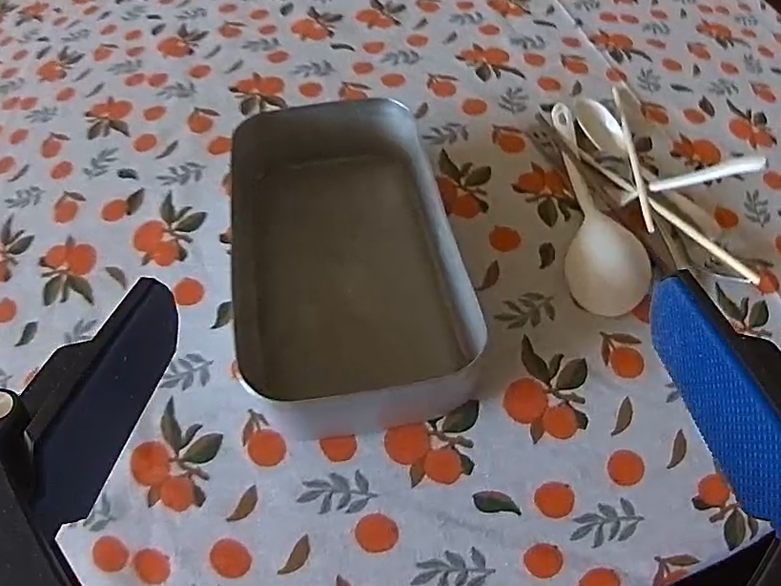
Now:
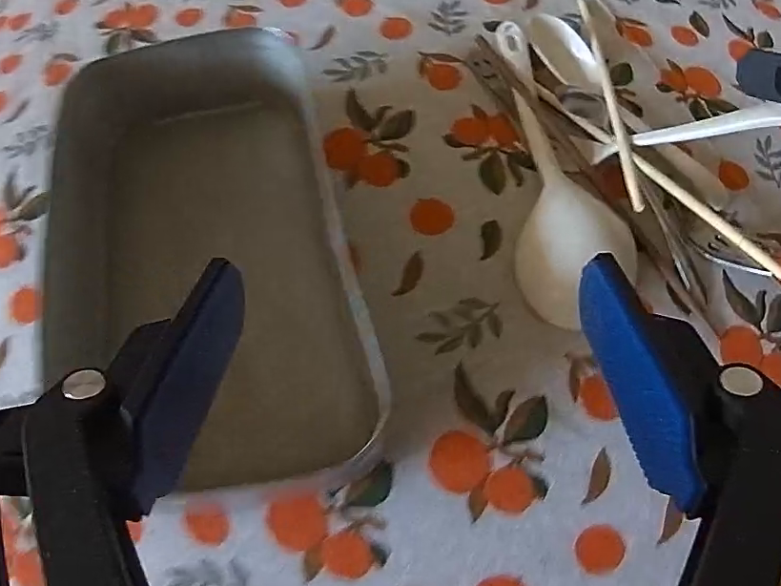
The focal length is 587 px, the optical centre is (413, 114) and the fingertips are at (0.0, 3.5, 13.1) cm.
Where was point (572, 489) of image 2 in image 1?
[605, 423]
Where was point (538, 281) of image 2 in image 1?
[580, 283]
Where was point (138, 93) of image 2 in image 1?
[283, 143]
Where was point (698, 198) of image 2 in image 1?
[699, 232]
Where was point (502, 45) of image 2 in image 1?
[555, 121]
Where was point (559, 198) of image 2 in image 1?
[596, 228]
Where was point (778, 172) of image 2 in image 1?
[763, 216]
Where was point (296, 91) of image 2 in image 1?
[410, 148]
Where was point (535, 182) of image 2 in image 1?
[578, 217]
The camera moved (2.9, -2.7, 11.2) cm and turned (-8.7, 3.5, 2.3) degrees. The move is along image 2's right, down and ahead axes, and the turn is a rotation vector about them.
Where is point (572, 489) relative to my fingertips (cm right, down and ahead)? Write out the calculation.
Same point in image 1: (605, 423)
Lens distortion: too large to triangulate
Depth by eye ≈ 18.9 cm
Right of the camera ≈ 6.2 cm
Down from the camera ≈ 14.6 cm
Offset = (right, down, depth) − fingertips = (6.2, 14.6, 18.9) − (0.0, 3.5, 13.1) = (6.2, 11.1, 5.8) cm
Is that point where the fingertips would close? no
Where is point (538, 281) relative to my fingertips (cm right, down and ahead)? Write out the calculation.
Same point in image 1: (580, 283)
Lens distortion: small
Corrected for the turn = (580, 283) rotated by (8.7, -3.5, -2.3) degrees = (542, 182)
Disparity in y = 182 − 281 = -99 px
Pixels from centre = 182 − 114 = 68 px
Depth = (focal length × move down − pixels from centre × move ahead) / disparity = (587 × (-2.7) − 68 × 11.2) / (-99) = (-1584.9 − 761.6) / (-99) = -2346.5 / (-99) = 23.7 cm
Right of the camera ≈ 5.2 cm
Down from the camera ≈ 7.0 cm
Offset = (right, down, depth) − fingertips = (5.2, 7.0, 23.7) − (0.0, 3.5, 13.1) = (5.2, 3.5, 10.6) cm
Is that point where the fingertips would close? no
